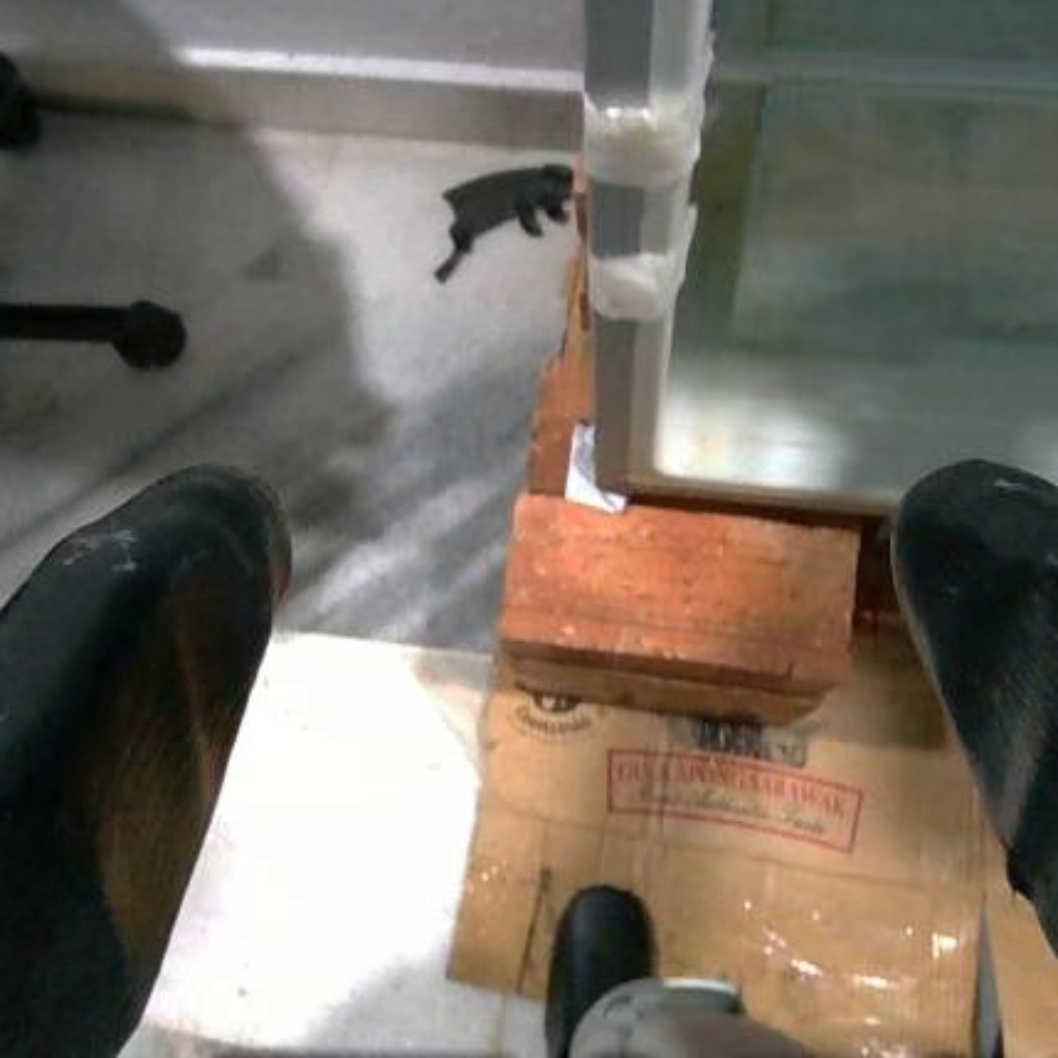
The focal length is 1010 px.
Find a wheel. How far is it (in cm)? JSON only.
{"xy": [149, 344], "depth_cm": 85.7}
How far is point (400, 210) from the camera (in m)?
0.92
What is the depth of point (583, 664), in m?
0.61
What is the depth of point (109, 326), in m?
0.83
